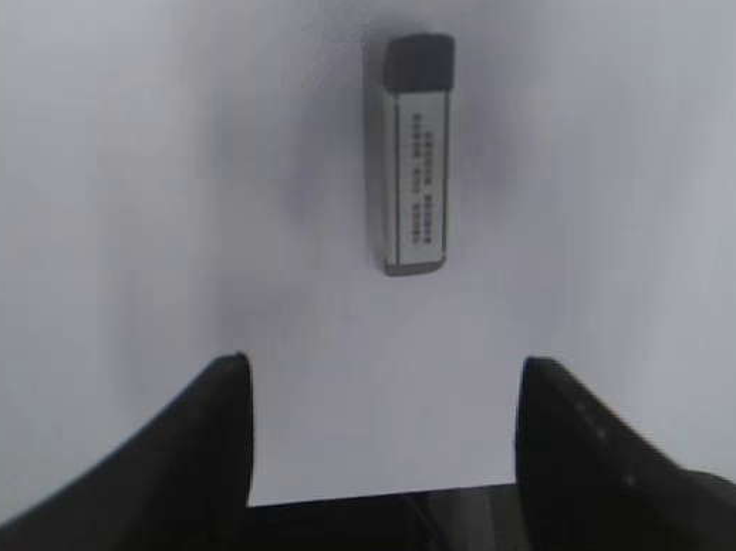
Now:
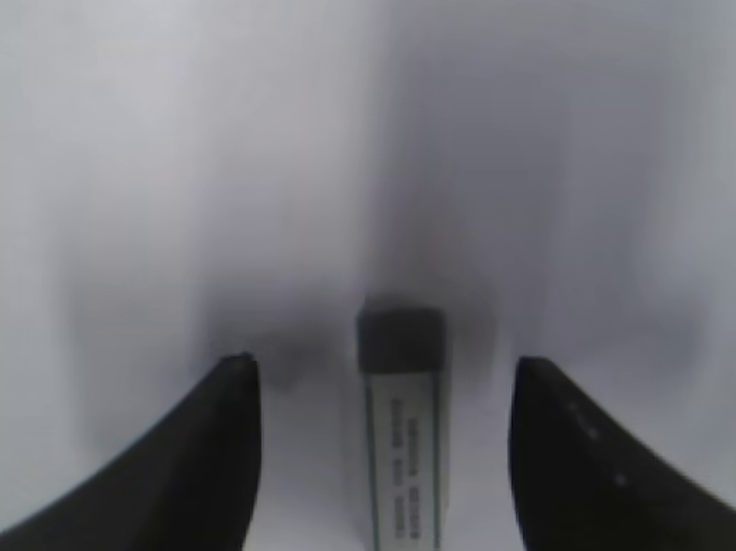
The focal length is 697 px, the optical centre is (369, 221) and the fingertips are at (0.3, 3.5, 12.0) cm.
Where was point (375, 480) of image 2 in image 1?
[399, 187]
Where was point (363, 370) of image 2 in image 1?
[391, 89]
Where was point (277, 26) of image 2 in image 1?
out of view
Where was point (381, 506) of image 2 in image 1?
[402, 211]
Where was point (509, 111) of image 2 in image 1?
out of view
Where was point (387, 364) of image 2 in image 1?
[410, 83]
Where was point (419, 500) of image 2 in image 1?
[432, 208]
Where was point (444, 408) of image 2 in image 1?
[452, 127]
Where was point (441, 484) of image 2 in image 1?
[447, 196]
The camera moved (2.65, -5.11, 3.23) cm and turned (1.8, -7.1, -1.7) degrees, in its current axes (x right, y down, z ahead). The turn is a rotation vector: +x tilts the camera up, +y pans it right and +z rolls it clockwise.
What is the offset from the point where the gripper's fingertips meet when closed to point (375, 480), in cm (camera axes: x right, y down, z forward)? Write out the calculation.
Match in image 1: (399, 187)
Lens distortion: small
With the camera's turn undone = (399, 187) rotated by (-1.8, 7.1, 1.7) degrees = (487, 211)
Shift in y = 211 − 480 = -269 px
Pixels from centre = 211 − 221 = -10 px
Depth = (focal length × move down − pixels from centre × move ahead) ÷ shift = (697 × (-5.11) − (-10) × 3.23) ÷ (-269) = (-3561.67 − (-32.3)) ÷ (-269) = -3529.37 ÷ (-269) = 13.1 cm
Right of the camera = (x − centre x) × depth ÷ focal length = (375 − 369) × 13.1 ÷ 697 = 0.1 cm
Down from the camera = (y − centre y) × depth ÷ focal length = (480 − 221) × 13.1 ÷ 697 = 4.9 cm
From the fingertips = (right, down, depth) − fingertips = (0.1, 4.9, 13.1) − (0.3, 3.5, 12.0) = (-0.2, 1.4, 1.1) cm
Between the fingers? maybe
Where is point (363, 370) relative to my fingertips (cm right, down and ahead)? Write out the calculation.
Match in image 1: (391, 89)
Lens distortion: small
With the camera's turn undone = (391, 89) rotated by (-1.8, 7.1, 1.7) degrees = (482, 112)
Shift in y = 112 − 370 = -258 px
Pixels from centre = 112 − 221 = -109 px
Depth = (focal length × move down − pixels from centre × move ahead) ÷ shift = (697 × (-5.11) − (-109) × 3.23) ÷ (-258) = (-3561.67 − (-352.07)) ÷ (-258) = -3209.6 ÷ (-258) = 12.4 cm
Right of the camera = (x − centre x) × depth ÷ focal length = (363 − 369) × 12.4 ÷ 697 = -0.1 cm
Down from the camera = (y − centre y) × depth ÷ focal length = (370 − 221) × 12.4 ÷ 697 = 2.7 cm
From the fingertips = (right, down, depth) − fingertips = (-0.1, 2.7, 12.4) − (0.3, 3.5, 12.0) = (-0.4, -0.8, 0.4) cm
Between the fingers? maybe
